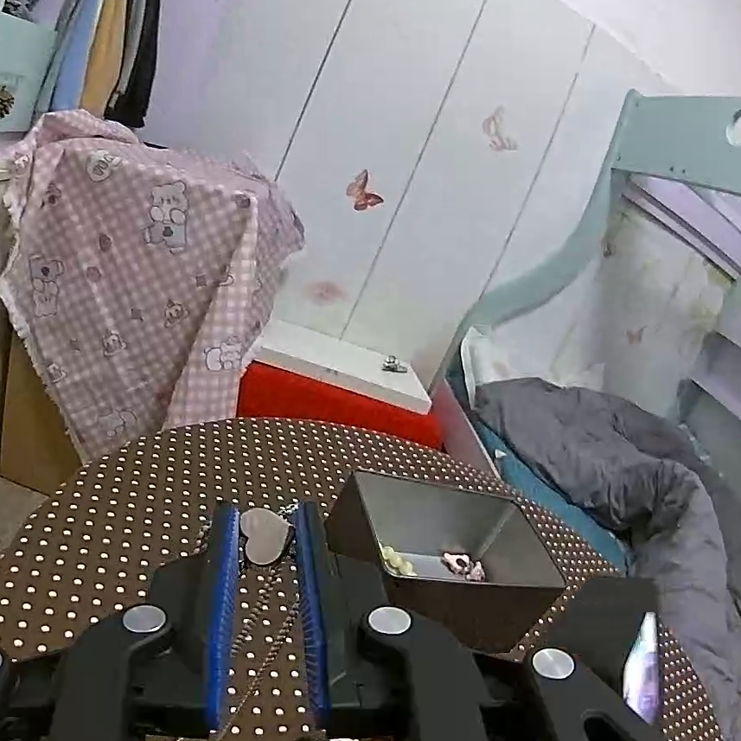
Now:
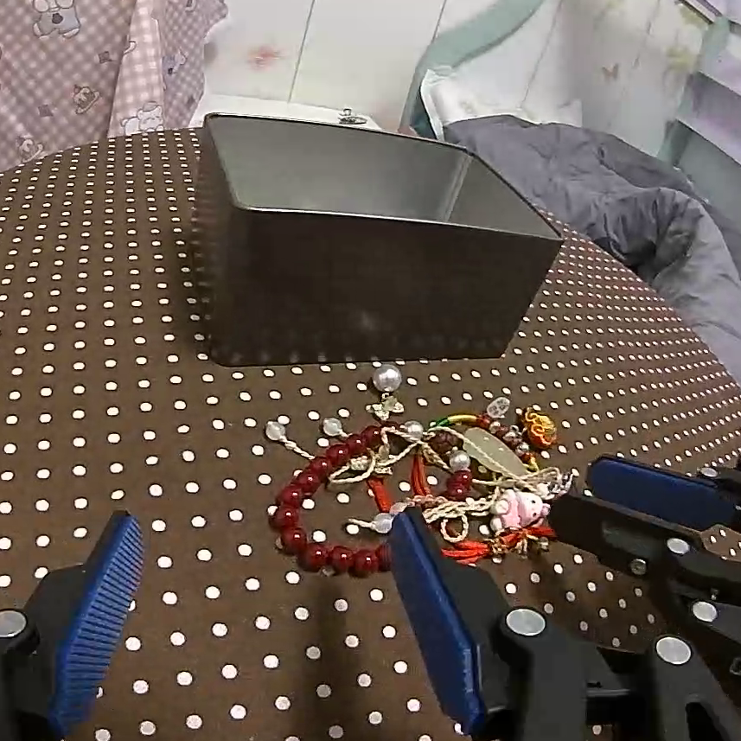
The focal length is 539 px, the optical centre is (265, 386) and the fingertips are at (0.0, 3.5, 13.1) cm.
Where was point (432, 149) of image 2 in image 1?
[485, 501]
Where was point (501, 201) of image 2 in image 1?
[526, 545]
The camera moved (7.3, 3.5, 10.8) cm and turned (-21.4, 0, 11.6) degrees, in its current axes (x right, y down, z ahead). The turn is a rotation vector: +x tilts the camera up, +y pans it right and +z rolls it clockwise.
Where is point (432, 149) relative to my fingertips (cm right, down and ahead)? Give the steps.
Same point in image 1: (485, 501)
Lens distortion: too large to triangulate
Depth by eye ≈ 24.6 cm
Right of the camera ≈ 8.5 cm
Down from the camera ≈ -12.1 cm
From the fingertips = (right, down, depth) − fingertips = (8.5, -12.1, 24.6) − (0.0, 3.5, 13.1) = (8.5, -15.6, 11.5) cm
If I closed now, would that point be between the fingertips? no
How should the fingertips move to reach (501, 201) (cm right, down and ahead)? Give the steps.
Same point in image 1: (526, 545)
Lens distortion: too large to triangulate
Depth by eye ≈ 23.0 cm
Right of the camera ≈ 11.4 cm
Down from the camera ≈ -8.9 cm
From the fingertips = (right, down, depth) − fingertips = (11.4, -8.9, 23.0) − (0.0, 3.5, 13.1) = (11.4, -12.4, 9.9) cm
If I closed now, would that point be between the fingertips? no
